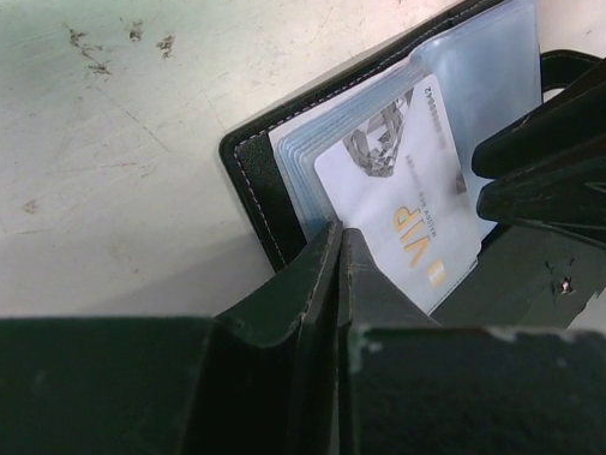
Measured against the claw, the pale credit card lies right.
Along where the gripper points, the separation between its tips and the pale credit card is 21 mm.
